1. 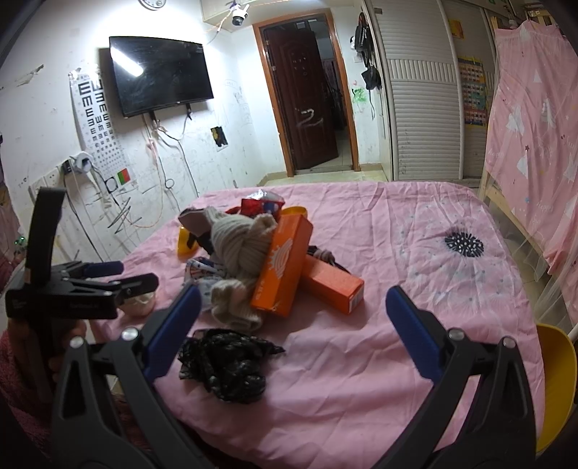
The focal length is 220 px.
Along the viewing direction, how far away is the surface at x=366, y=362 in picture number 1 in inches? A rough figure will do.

5

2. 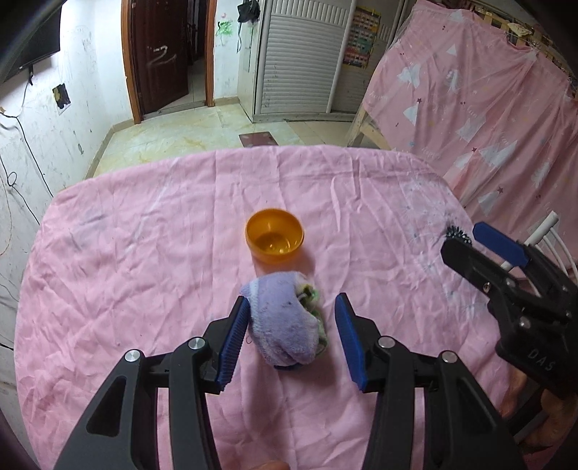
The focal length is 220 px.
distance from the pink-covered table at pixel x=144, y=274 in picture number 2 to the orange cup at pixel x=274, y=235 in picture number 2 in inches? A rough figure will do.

4

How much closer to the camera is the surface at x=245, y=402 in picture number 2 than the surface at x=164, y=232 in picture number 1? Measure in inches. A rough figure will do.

11

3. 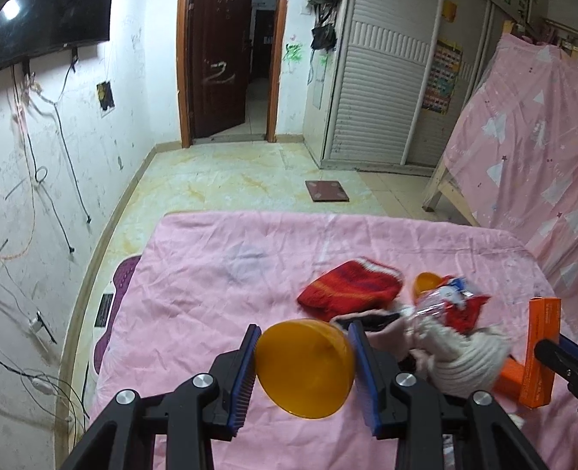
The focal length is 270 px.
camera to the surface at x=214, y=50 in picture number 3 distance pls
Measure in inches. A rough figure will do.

78

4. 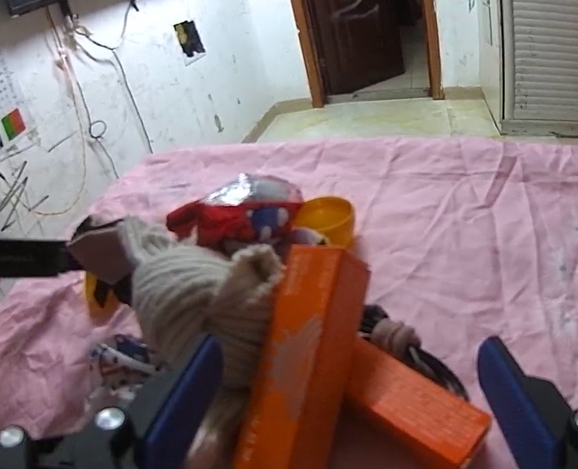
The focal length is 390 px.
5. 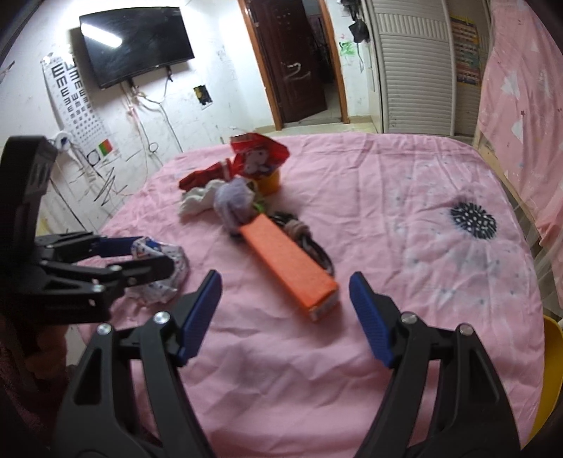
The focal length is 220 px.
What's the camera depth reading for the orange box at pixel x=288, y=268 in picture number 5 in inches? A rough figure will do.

5

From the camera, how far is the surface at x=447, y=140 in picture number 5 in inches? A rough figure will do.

9

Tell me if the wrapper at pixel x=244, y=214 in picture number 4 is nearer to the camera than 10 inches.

yes

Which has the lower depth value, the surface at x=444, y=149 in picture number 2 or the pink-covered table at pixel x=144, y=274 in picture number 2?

pink-covered table at pixel x=144, y=274 in picture number 2

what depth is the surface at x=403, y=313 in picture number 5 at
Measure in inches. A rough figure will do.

3

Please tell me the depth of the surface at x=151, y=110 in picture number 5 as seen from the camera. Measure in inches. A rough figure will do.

41

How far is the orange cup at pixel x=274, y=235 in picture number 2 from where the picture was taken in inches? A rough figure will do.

7

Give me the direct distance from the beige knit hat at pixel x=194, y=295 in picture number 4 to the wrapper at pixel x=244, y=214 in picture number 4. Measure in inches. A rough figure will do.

2

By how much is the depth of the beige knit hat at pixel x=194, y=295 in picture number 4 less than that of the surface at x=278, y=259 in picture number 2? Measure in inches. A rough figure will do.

1

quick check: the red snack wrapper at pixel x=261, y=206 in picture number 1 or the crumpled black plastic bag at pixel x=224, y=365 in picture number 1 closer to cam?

crumpled black plastic bag

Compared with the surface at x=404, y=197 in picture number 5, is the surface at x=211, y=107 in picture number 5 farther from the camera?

yes

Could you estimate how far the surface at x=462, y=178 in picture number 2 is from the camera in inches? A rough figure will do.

34

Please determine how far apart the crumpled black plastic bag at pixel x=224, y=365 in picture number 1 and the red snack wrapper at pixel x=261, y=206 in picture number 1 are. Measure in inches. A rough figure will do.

6

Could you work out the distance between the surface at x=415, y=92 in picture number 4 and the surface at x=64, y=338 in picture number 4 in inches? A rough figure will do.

104

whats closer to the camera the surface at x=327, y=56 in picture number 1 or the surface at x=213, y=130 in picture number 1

surface at x=213, y=130 in picture number 1

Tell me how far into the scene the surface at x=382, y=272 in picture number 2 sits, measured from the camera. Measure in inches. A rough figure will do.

7

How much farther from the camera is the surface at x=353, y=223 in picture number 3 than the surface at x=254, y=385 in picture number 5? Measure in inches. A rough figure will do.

8

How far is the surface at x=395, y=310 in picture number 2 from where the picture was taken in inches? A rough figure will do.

6

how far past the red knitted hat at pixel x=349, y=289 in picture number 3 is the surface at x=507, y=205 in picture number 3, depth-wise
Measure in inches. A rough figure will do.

34

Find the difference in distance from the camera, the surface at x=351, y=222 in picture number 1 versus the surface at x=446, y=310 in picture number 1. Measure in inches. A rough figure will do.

6

